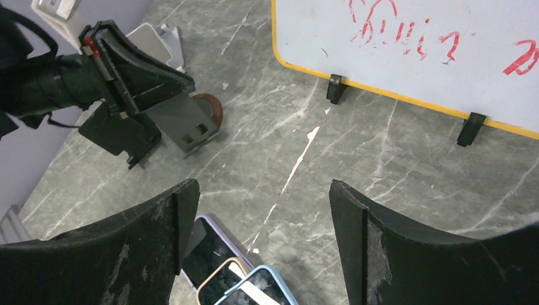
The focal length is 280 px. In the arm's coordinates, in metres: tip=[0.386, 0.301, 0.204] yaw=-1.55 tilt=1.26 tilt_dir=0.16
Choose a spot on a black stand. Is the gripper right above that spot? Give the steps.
Black stand: at (474, 122)
Spot straight below the gripper: (336, 223)
Gap right in the image ≈ 0.145 m
Gap up in the image ≈ 0.083 m
Image right, in the arm's axes = (cos(yaw), sin(yaw)) = (cos(-1.55), sin(-1.55)) = (0.021, -1.000)
Image up, in the arm's axes = (-sin(yaw), cos(yaw)) = (1.000, 0.021)
Move = gap right × image right + gap up × image up = 0.145 × (0.021, -1.000) + 0.083 × (1.000, 0.021) = (0.086, -0.143) m
Goal = tip + move = (0.386, 0.301) + (0.086, -0.143) = (0.472, 0.158) m
Distance to move = √(0.086² + (-0.143)²) = 0.167 m
Lined up (within 0.02 m)? 0.167 ≥ 0.02, so no
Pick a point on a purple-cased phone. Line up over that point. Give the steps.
Purple-cased phone: at (234, 250)
Spot straight below the gripper: (336, 223)
Gap right in the image ≈ -0.125 m
Gap up in the image ≈ -0.029 m
Image right, in the arm's axes = (cos(yaw), sin(yaw)) = (cos(-1.55), sin(-1.55)) = (0.021, -1.000)
Image up, in the arm's axes = (-sin(yaw), cos(yaw)) = (1.000, 0.021)
Move = gap right × image right + gap up × image up = -0.125 × (0.021, -1.000) + (-0.029) × (1.000, 0.021) = (-0.032, 0.124) m
Goal = tip + move = (0.386, 0.301) + (-0.032, 0.124) = (0.354, 0.425) m
Distance to move = √((-0.032)² + 0.124²) = 0.128 m
Lined up already (within 0.02 m)? 0.128 ≥ 0.02, so no
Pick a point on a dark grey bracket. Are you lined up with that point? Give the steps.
Dark grey bracket: at (180, 117)
Spot straight below the gripper: (336, 223)
Gap right in the image ≈ -0.198 m
Gap up in the image ≈ 0.148 m
Image right, in the arm's axes = (cos(yaw), sin(yaw)) = (cos(-1.55), sin(-1.55)) = (0.021, -1.000)
Image up, in the arm's axes = (-sin(yaw), cos(yaw)) = (1.000, 0.021)
Move = gap right × image right + gap up × image up = -0.198 × (0.021, -1.000) + 0.148 × (1.000, 0.021) = (0.144, 0.201) m
Goal = tip + move = (0.386, 0.301) + (0.144, 0.201) = (0.530, 0.502) m
Distance to move = √(0.144² + 0.201²) = 0.247 m
Lined up (within 0.02 m)? 0.247 ≥ 0.02, so no
